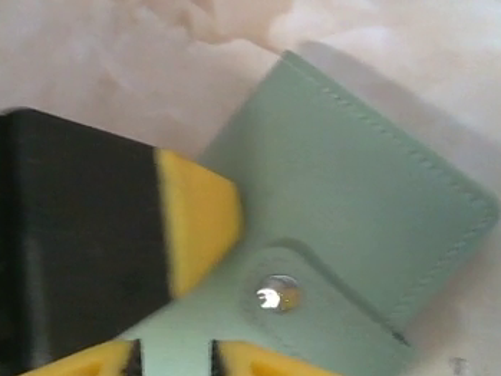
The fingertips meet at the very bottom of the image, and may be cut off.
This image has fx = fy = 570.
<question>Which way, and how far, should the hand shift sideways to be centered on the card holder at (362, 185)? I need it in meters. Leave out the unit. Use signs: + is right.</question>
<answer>0.050</answer>
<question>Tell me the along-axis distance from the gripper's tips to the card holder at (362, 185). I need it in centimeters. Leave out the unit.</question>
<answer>6.4</answer>
